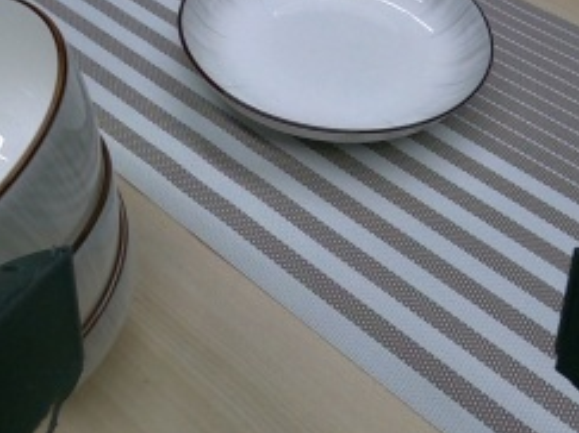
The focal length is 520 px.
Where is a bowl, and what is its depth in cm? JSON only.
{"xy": [334, 34], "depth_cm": 33.3}
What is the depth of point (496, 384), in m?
0.222
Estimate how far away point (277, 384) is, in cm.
21.8
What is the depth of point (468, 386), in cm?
22.1
